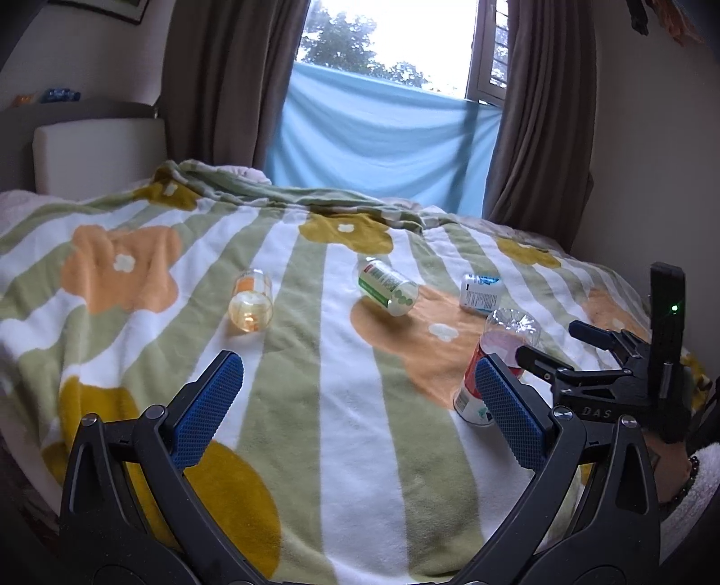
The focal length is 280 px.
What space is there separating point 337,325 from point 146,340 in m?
0.26

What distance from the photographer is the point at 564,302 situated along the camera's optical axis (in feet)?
1.81

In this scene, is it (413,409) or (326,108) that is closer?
(413,409)

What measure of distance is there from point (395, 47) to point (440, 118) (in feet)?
1.40

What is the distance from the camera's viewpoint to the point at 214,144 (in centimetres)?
89.0

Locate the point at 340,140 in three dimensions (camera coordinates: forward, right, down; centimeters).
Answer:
(114.6, -8.7, -61.7)

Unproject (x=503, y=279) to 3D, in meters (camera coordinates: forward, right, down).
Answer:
(0.603, 0.345, 0.006)

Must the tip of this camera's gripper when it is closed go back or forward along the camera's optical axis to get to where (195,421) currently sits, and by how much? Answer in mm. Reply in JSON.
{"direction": "back", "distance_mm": 62}

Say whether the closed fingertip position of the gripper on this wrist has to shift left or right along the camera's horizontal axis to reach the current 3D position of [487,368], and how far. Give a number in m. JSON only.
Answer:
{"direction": "right", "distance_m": 0.054}

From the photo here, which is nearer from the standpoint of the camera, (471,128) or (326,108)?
(326,108)

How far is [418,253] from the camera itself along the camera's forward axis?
2.202 feet

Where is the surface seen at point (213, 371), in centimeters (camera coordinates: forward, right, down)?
(8.8, -5.5, 3.5)

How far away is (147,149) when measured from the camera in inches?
29.04

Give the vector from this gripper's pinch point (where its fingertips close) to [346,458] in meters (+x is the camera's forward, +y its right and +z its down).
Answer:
(0.073, -0.011, 0.123)

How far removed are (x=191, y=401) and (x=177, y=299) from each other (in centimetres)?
36.1

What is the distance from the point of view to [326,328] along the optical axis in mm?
373

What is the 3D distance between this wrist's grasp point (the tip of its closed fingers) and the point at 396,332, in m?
0.27

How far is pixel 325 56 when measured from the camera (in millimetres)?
978

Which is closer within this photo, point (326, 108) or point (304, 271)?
point (304, 271)

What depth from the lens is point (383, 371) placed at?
31.2cm

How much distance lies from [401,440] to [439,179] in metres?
1.27

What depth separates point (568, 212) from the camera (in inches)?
44.29

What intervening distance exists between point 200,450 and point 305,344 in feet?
0.88

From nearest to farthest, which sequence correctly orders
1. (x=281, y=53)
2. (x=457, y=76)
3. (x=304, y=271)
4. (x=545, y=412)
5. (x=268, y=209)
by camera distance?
(x=545, y=412) < (x=304, y=271) < (x=268, y=209) < (x=281, y=53) < (x=457, y=76)

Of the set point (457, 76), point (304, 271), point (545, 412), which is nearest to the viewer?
point (545, 412)

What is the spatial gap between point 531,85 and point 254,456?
5.024 feet

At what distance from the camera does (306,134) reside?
111.9 cm
